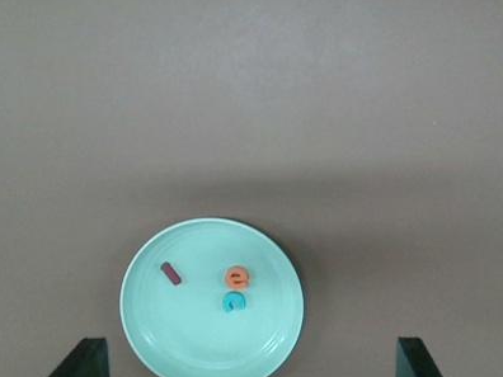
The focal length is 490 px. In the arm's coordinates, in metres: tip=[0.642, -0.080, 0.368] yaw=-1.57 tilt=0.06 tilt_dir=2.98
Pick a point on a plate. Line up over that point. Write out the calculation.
Plate: pixel (200, 347)
Spot straight below the gripper: (278, 169)
Offset right in the image: about -0.091 m
Offset up in the image: about -0.199 m
Image right, in the arm's axes = (cos(yaw), sin(yaw)) = (cos(-1.57), sin(-1.57)) = (0.001, -1.000)
Image up, in the arm's axes = (-sin(yaw), cos(yaw)) = (1.000, 0.001)
Move = offset right * image right + offset up * image up = -0.091 * (0.001, -1.000) + (-0.199) * (1.000, 0.001) = (-0.199, 0.091) m
New position = tip + move = (0.642, -0.080) + (-0.199, 0.091) = (0.443, 0.011) m
Distance to move = sqrt((-0.199)^2 + 0.091^2) = 0.219 m
Already lined up (within 0.02 m)? 0.219 >= 0.02, so no
